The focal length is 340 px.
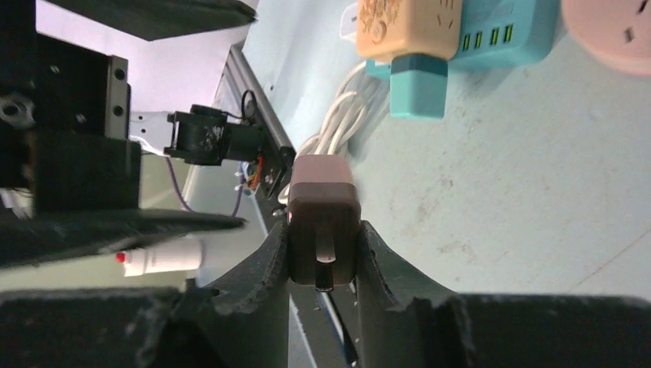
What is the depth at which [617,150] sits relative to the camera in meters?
0.198

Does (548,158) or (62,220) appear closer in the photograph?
(62,220)

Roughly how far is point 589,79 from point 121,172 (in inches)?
11.16

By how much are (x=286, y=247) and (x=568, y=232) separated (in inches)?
7.75

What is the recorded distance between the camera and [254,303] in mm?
65

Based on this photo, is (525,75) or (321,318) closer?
(525,75)

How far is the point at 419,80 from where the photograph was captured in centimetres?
24.2

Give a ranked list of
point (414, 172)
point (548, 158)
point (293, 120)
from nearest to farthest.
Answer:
point (548, 158) < point (414, 172) < point (293, 120)

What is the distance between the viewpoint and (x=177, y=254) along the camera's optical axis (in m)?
0.791

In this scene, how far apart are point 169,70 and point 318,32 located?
43.5cm

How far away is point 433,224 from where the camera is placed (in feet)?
0.979

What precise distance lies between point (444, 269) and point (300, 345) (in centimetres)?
25.4

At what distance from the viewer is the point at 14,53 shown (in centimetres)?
14.1

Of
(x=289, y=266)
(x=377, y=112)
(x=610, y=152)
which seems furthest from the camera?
(x=377, y=112)

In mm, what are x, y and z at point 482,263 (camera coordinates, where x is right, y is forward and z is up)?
(122, 260, -62)

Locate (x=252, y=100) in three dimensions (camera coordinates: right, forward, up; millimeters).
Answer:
(-130, 608, 149)

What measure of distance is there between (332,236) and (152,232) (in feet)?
0.247

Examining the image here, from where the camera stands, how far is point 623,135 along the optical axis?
196mm

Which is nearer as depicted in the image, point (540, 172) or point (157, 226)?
point (157, 226)

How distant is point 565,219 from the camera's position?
217 mm

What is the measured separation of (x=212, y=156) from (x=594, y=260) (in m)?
0.463

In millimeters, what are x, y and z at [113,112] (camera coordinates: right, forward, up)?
(-115, 182, 39)

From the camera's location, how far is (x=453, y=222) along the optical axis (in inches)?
11.15
